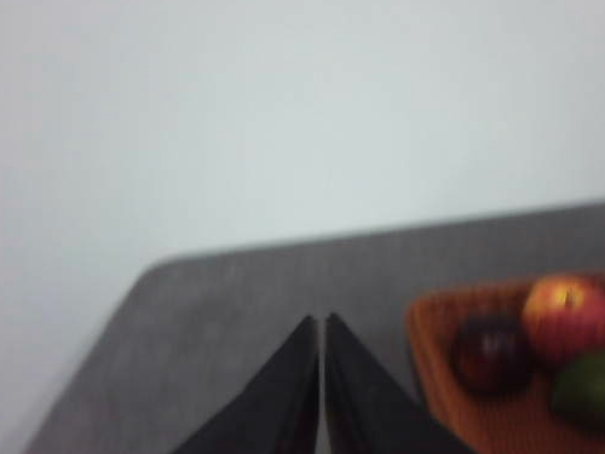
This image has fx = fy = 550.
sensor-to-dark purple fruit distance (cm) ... 41
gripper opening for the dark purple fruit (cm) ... 6
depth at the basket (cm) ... 40
